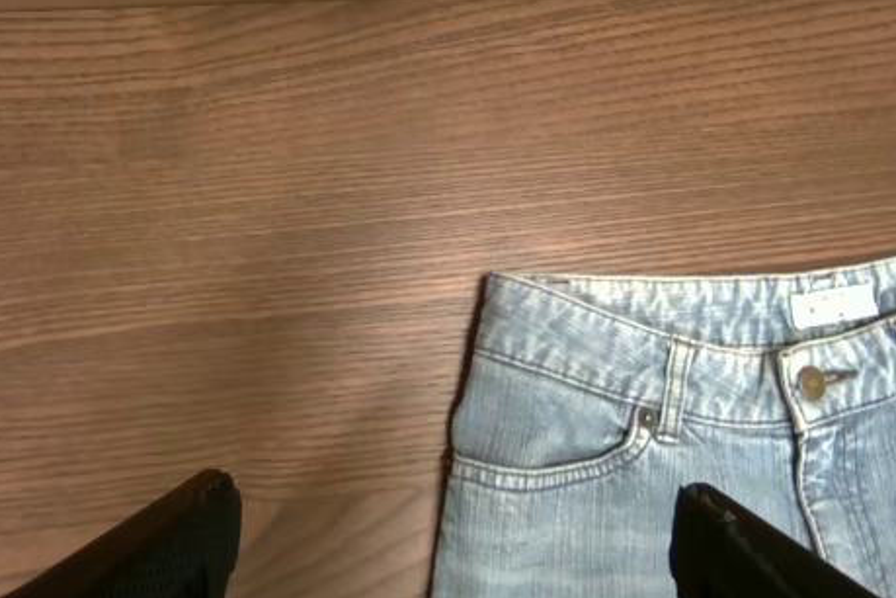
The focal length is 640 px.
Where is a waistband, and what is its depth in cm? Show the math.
Position in the image: (682, 344)
Edge pixels: (778, 274), (794, 423)
Size in pixels = √((794 - 778)² + (423 - 274)²) = 150 px
Real size ≈ 8.0 cm
Distance = focal length · real size / size in pixels = 640 · 8.0 / 150 = 34.1 cm
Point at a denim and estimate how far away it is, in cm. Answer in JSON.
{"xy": [635, 397], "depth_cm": 32.7}
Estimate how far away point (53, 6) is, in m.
0.313
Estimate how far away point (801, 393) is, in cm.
33.5
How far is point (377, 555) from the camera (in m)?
0.304
